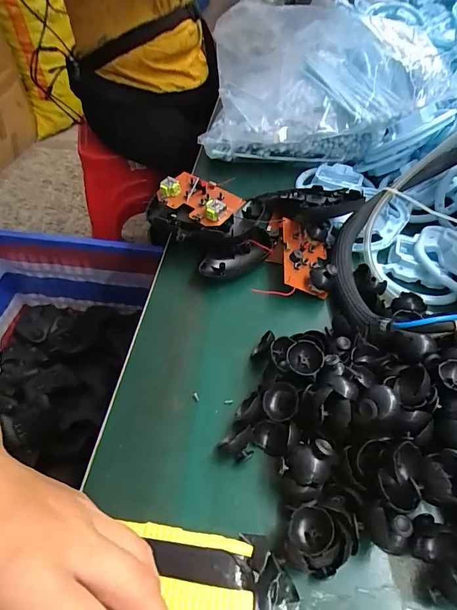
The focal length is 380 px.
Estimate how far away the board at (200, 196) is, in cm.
42.3
